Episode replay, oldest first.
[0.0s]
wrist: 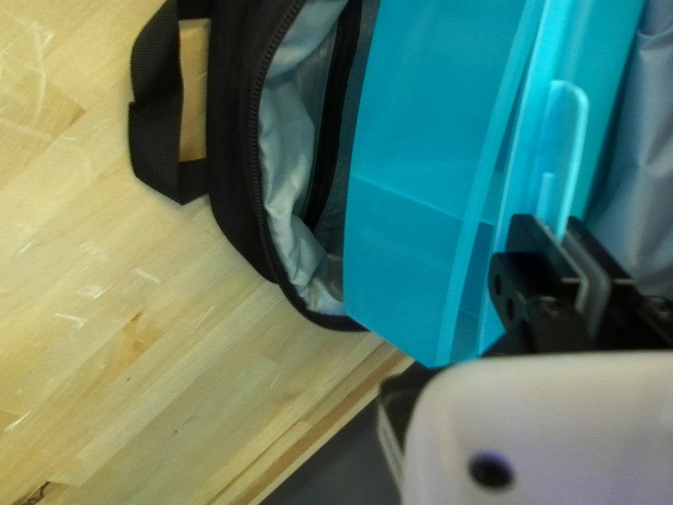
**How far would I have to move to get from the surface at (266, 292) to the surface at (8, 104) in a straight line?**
20.2 cm

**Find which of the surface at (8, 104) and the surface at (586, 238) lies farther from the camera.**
the surface at (8, 104)

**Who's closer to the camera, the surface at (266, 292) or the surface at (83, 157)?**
the surface at (83, 157)

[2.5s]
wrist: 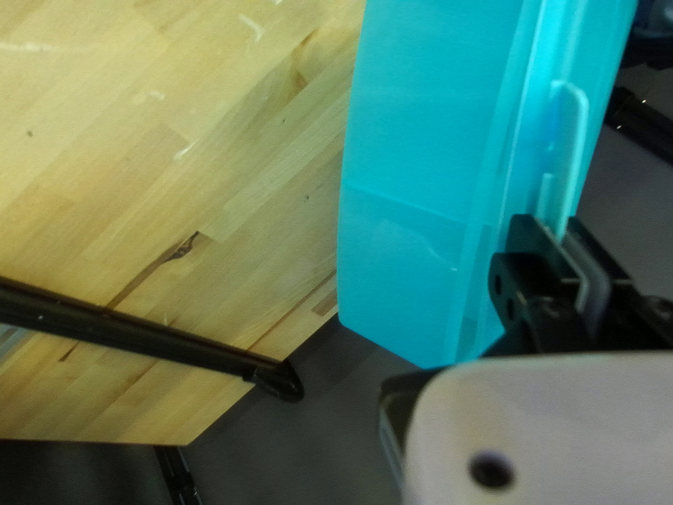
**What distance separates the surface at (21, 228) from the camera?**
29.8 cm

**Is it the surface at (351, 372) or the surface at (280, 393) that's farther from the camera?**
the surface at (351, 372)

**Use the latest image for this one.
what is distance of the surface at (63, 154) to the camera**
28.0 cm

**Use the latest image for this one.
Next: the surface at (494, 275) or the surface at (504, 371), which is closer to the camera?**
the surface at (504, 371)

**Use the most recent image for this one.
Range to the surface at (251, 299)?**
46.3 cm

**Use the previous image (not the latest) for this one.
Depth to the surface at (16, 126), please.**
23.8 cm

